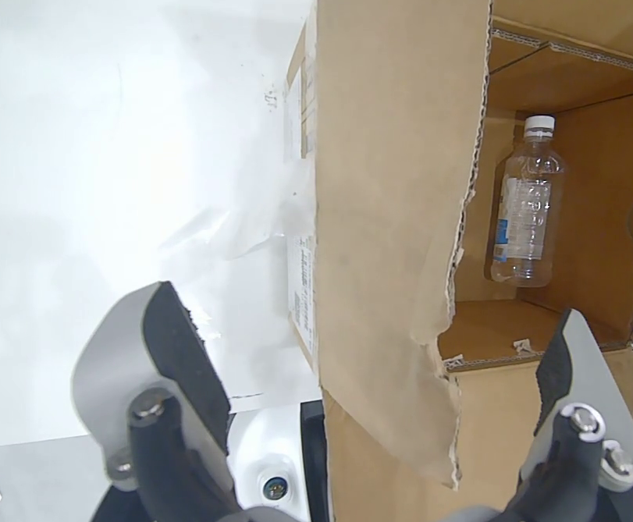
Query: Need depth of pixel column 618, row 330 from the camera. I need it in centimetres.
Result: approximately 28.3 centimetres
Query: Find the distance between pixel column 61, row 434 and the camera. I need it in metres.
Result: approximately 0.370 metres
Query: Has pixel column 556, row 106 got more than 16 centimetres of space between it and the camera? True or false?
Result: true
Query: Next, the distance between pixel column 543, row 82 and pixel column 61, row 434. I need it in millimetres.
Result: approximately 532 millimetres
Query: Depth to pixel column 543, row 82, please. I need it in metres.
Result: approximately 0.277 metres
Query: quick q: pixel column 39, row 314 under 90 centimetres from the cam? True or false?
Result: true
